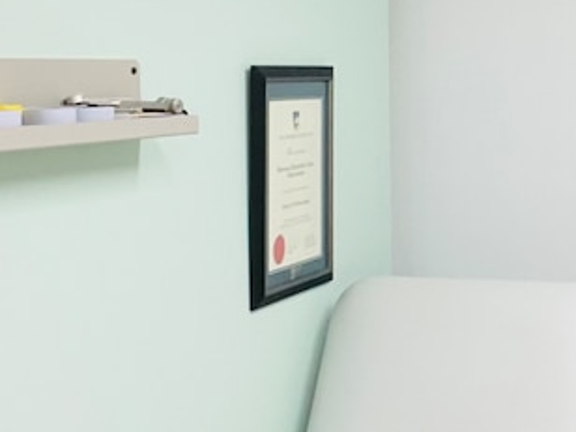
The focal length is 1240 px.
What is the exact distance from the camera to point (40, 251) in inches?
72.4

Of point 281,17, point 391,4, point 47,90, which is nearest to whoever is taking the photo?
point 47,90

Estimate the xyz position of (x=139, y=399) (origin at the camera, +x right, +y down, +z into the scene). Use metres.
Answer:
(-0.24, 0.29, 2.07)

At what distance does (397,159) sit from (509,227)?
32 cm

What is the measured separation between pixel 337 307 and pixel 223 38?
0.73 meters

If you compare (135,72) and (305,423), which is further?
(305,423)

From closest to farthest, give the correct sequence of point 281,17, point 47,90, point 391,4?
point 47,90 → point 281,17 → point 391,4

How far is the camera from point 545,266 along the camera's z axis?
2.91 m

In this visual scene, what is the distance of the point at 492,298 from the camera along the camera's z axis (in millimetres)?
2582

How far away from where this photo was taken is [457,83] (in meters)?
2.95

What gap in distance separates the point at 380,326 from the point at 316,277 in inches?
6.6

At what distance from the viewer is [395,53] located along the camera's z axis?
9.87 ft

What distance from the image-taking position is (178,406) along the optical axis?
7.15 feet

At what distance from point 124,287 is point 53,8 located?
1.52ft

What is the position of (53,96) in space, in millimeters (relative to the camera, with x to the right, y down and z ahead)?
(-326, -169, 1792)

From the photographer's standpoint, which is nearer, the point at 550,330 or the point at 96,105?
the point at 96,105

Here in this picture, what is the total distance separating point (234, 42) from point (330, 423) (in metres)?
0.80

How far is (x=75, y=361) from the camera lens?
192 cm

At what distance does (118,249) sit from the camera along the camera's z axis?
2.01 m

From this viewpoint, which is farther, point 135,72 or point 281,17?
point 281,17

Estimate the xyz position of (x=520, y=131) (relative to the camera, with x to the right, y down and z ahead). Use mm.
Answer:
(552, -199, 2906)

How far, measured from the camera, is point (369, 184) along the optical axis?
2911 mm

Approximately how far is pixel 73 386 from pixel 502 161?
1354mm
